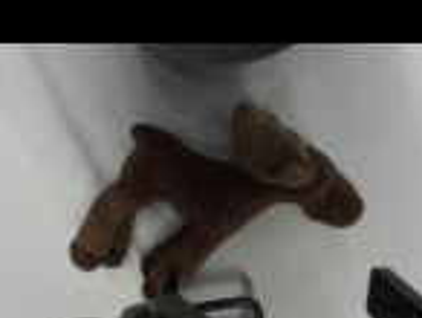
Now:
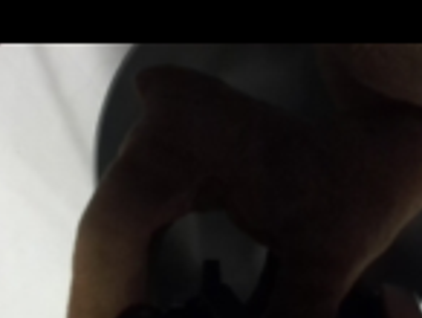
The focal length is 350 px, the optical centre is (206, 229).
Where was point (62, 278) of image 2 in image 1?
[50, 73]
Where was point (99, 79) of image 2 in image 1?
out of view
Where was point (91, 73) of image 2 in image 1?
out of view
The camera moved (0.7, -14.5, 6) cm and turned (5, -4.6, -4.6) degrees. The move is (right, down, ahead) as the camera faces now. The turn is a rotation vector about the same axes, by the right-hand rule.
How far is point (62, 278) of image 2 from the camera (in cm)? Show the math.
Match in image 1: (50, 73)
Lens distortion: small
With the camera's turn undone = (50, 73) rotated by (-5, 4.6, 4.6) degrees = (98, 102)
Disparity in y = 102 - 278 = -176 px
Pixels from centre = 102 - 229 = -127 px
Depth = (focal length × move down - pixels from centre × move ahead) / disparity = (350 × (-14.5) - (-127) × 6) / (-176) = (-5075 - (-762)) / (-176) = -4313 / (-176) = 24.5 cm
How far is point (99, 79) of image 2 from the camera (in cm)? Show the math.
Match in image 1: out of view, so can't triangulate
Depth by eye ≈ 21.8 cm
